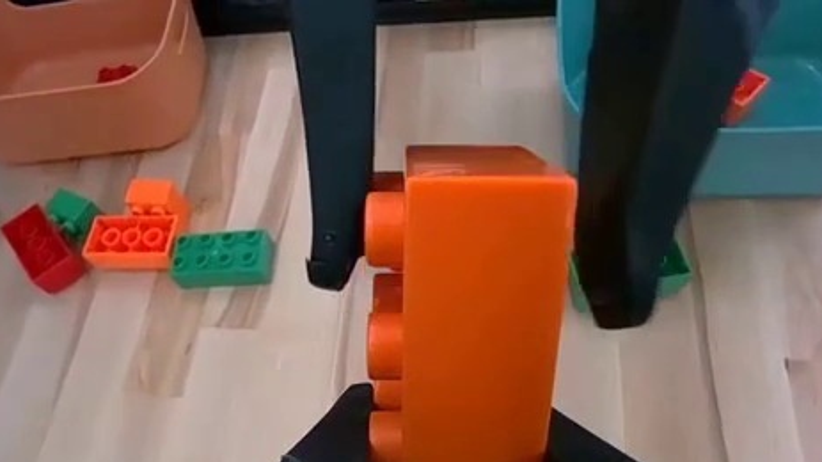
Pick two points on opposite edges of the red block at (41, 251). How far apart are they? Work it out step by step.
Real size ≈ 3.2 cm
Endpoints: (23, 265), (61, 236)
Apparent size = √((61 − 23)² + (265 − 236)²) = 48 px
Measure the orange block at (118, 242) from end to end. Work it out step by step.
Real size ≈ 6.2 cm
Endpoints: (86, 242), (173, 242)
Apparent size = 173 − 86 = 87 px
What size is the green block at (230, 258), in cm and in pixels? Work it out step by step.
Real size ≈ 6.7 cm
Endpoints: (172, 261), (271, 256)
Apparent size = √((271 − 172)² + (261 − 256)²) = 99 px
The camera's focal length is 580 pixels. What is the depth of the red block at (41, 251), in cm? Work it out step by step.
Distance from the camera = focal length × real size ÷ apparent size = 580 × 3.2 ÷ 48 = 38.7 cm
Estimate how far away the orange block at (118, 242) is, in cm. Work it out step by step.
Distance from the camera = focal length × real size ÷ apparent size = 580 × 6.2 ÷ 87 = 41.3 cm
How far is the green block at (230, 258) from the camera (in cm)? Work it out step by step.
Distance from the camera = focal length × real size ÷ apparent size = 580 × 6.7 ÷ 99 = 39.3 cm
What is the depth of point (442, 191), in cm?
6.4
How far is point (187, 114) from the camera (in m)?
0.45
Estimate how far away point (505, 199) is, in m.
0.06
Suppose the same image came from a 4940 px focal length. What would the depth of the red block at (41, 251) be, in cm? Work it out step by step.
Distance from the camera = focal length × real size ÷ apparent size = 4940 × 3.2 ÷ 48 = 329.3 cm
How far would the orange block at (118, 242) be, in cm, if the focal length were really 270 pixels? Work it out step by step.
Distance from the camera = focal length × real size ÷ apparent size = 270 × 6.2 ÷ 87 = 19.2 cm
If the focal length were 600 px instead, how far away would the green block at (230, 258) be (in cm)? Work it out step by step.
Distance from the camera = focal length × real size ÷ apparent size = 600 × 6.7 ÷ 99 = 40.6 cm
